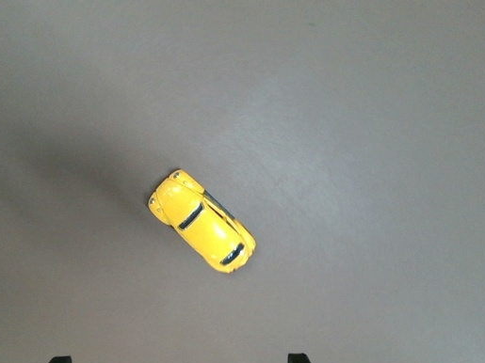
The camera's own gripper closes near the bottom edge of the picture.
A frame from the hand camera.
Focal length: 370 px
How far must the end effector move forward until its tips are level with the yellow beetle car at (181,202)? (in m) 0.139 meters more.
